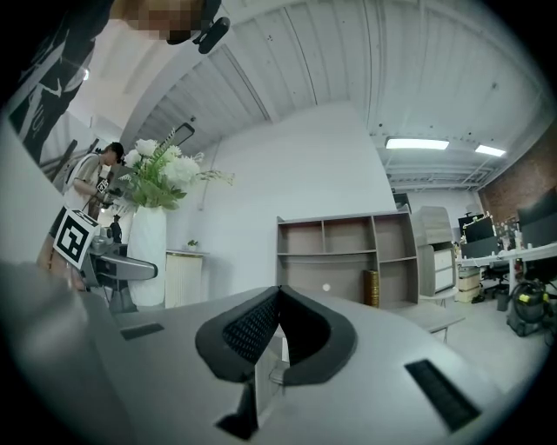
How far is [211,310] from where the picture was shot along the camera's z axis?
0.06m

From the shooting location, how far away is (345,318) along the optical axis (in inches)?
2.25

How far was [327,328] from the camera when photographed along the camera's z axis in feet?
0.18

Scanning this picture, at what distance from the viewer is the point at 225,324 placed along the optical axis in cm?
5.2

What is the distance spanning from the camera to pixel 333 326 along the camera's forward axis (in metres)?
0.05
